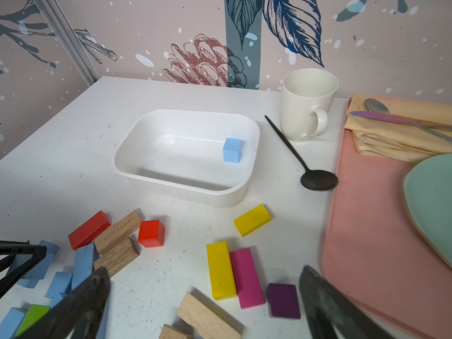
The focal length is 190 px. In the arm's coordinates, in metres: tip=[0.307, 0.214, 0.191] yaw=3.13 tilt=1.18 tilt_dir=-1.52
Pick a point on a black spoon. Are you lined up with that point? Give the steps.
Black spoon: at (316, 178)
Where the gripper would land if lowered vertically: (226, 315)
Error right in the image ≈ 0.153 m
Error up in the image ≈ 0.160 m
Image right, in the arm's axes = (cos(yaw), sin(yaw)) = (cos(3.13), sin(3.13)) = (-1.000, 0.012)
Image up, in the arm's axes = (-sin(yaw), cos(yaw)) = (-0.012, -1.000)
Move = error right · image right + error up · image up = 0.153 · (-1.000, 0.012) + 0.160 · (-0.012, -1.000) = (-0.155, -0.158) m
New position = tip + move = (0.307, 0.214) + (-0.155, -0.158) = (0.152, 0.056) m
Distance to move = √((-0.155)² + (-0.158)²) = 0.221 m
Lined up (within 0.02 m)? 0.221 ≥ 0.02, so no
